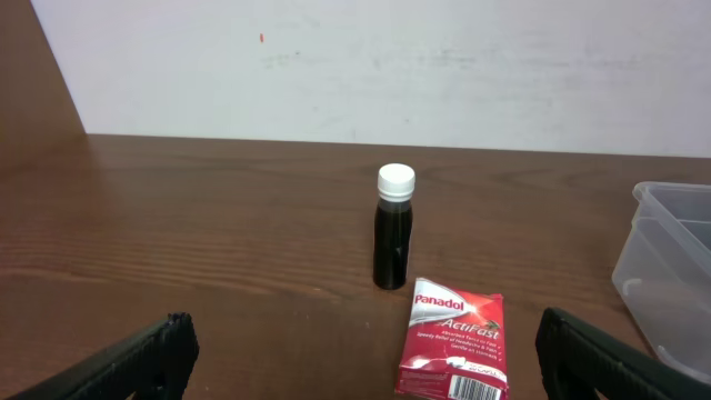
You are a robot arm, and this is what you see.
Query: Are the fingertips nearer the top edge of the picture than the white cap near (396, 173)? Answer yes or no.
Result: No.
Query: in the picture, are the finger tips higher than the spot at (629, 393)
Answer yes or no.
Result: Yes.
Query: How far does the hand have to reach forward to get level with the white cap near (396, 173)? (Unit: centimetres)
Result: 19.6 cm.
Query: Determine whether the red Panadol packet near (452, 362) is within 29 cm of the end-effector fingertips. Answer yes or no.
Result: Yes.
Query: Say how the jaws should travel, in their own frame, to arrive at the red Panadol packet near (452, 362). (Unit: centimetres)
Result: Right: 6.2 cm; down: 12.5 cm; forward: 9.2 cm.
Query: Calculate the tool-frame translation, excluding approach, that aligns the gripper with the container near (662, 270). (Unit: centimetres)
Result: Right: 22.9 cm; down: 9.3 cm.
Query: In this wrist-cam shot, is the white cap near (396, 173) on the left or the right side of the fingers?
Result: Right.
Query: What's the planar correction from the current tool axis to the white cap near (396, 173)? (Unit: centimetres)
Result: Right: 3.0 cm; down: 3.5 cm.
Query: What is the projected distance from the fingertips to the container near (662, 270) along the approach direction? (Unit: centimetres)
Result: 14.8 cm.
